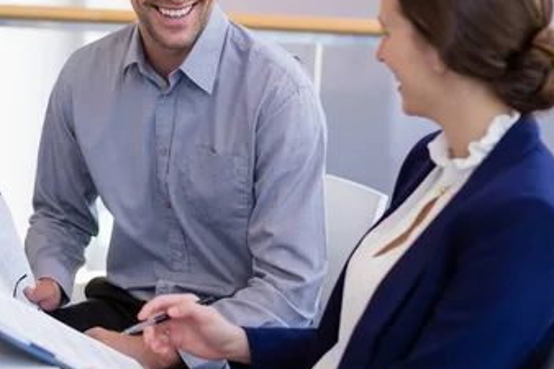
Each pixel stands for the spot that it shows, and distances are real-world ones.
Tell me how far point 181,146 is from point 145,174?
9 cm

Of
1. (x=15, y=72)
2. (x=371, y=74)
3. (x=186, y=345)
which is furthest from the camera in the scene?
(x=15, y=72)

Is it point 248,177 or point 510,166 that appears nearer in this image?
point 510,166

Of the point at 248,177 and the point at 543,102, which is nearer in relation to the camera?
the point at 543,102

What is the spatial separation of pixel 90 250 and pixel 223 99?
4.75ft

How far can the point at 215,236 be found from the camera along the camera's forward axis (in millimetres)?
2004

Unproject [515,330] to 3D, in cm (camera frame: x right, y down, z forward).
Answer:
(23, 14, 126)

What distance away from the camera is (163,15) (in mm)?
1971

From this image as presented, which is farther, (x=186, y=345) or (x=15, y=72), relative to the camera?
(x=15, y=72)

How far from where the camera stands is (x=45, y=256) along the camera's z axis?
6.80 feet

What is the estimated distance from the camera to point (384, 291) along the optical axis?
1.38m

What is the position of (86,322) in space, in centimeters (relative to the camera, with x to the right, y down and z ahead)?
(-31, 22, 203)

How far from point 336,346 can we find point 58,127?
31.7 inches

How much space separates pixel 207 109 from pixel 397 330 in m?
0.73

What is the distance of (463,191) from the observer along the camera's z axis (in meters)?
1.36

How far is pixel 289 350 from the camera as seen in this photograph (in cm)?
164

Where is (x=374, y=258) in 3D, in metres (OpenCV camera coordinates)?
(0.11, 0.09, 1.48)

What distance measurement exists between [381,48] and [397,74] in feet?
0.12

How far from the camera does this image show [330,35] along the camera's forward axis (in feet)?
10.0

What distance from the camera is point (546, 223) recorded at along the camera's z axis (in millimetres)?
1256

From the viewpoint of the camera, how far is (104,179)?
2.06m

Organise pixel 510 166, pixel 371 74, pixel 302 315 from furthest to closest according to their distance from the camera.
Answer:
pixel 371 74 → pixel 302 315 → pixel 510 166

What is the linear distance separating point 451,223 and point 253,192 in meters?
0.68
